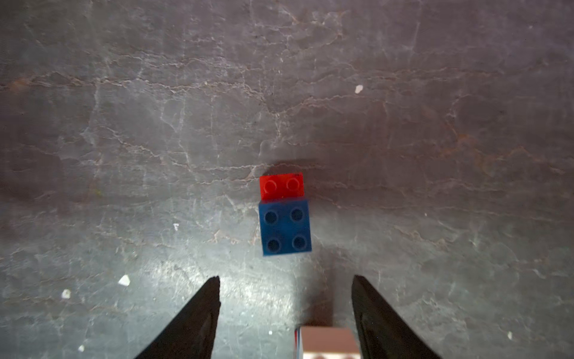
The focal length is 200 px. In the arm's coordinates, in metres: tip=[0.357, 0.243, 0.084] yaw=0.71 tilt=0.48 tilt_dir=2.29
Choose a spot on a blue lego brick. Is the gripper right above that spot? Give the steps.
Blue lego brick: pixel (284, 214)
Going straight down, the gripper lands at: (285, 243)
Error right in the picture ≈ -0.001 m
Error up in the picture ≈ 0.028 m
Picture right, in the arm's axes = (cos(yaw), sin(yaw)) = (cos(0.71), sin(0.71)) = (0.758, 0.652)
Picture up, in the arm's axes = (-sin(yaw), cos(yaw)) = (-0.652, 0.758)
Move = error right × picture right + error up × picture up = -0.001 × (0.758, 0.652) + 0.028 × (-0.652, 0.758) = (-0.019, 0.021) m
Target = tip + move = (0.357, 0.243) + (-0.019, 0.021) = (0.338, 0.264) m
Length of the move = √((-0.019)² + 0.021²) = 0.028 m
Lined up (within 0.02 m)? 0.028 ≥ 0.02, so no
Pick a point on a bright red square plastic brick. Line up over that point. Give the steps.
Bright red square plastic brick: pixel (279, 186)
Going straight down, the gripper lands at: (285, 243)
Error right in the picture ≈ -0.004 m
Error up in the picture ≈ 0.044 m
Picture right, in the arm's axes = (cos(yaw), sin(yaw)) = (cos(0.71), sin(0.71)) = (0.758, 0.652)
Picture up, in the arm's axes = (-sin(yaw), cos(yaw)) = (-0.652, 0.758)
Move = error right × picture right + error up × picture up = -0.004 × (0.758, 0.652) + 0.044 × (-0.652, 0.758) = (-0.032, 0.031) m
Target = tip + move = (0.357, 0.243) + (-0.032, 0.031) = (0.325, 0.274) m
Length of the move = √((-0.032)² + 0.031²) = 0.045 m
Lined up to begin with (within 0.02 m)? 0.045 ≥ 0.02, so no
